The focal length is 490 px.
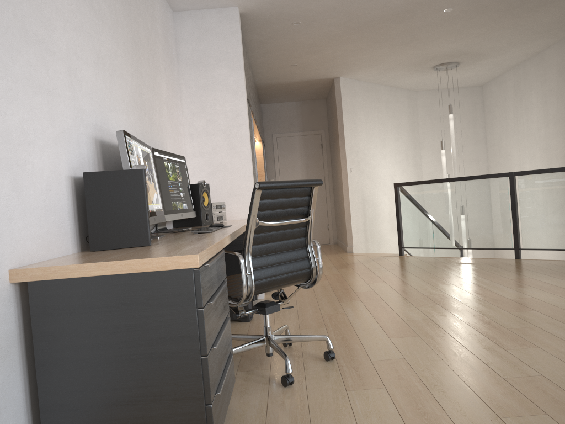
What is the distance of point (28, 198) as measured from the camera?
1.69 metres

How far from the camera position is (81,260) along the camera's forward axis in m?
1.66

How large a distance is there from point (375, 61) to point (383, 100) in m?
1.58

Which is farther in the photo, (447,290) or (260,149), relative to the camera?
(260,149)

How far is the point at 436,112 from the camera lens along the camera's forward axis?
29.7 ft

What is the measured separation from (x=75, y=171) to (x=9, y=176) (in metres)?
0.51

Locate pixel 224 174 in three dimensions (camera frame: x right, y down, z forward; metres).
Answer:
(-0.54, -0.35, 4.52)

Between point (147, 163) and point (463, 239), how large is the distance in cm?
456

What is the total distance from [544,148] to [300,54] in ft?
12.6

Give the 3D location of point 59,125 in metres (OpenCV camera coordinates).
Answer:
(-0.90, -0.35, 1.97)

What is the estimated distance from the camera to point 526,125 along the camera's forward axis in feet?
24.8

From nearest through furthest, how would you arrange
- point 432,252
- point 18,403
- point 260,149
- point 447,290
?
point 18,403 < point 447,290 < point 432,252 < point 260,149

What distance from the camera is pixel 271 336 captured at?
8.68ft

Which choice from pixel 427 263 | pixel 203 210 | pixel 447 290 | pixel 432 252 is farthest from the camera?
pixel 432 252

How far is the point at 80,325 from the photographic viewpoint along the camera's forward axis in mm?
1532

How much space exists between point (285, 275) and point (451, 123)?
216 inches

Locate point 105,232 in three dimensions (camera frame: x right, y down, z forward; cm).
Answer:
(-73, 9, 202)

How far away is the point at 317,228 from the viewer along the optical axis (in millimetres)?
9119

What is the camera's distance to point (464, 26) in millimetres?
5591

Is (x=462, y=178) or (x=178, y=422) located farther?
(x=462, y=178)

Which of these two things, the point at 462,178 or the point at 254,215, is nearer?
the point at 254,215

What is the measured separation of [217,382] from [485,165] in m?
8.53

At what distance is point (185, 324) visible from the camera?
1.53m
